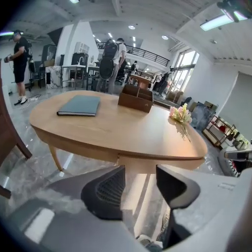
**Question:** Is the wooden organiser box seen at [136, 98] nearer the camera than the spot at pixel [187, 145], or is it the reverse?
**Answer:** The spot at pixel [187, 145].

**Question:** What distance separates the wooden organiser box seen at [136, 98] from the spot at pixel [143, 130]?
**Answer:** 211 millimeters.

**Question:** Estimate the camera's range to the spot at pixel [209, 124].
**Answer:** 1423 millimeters.

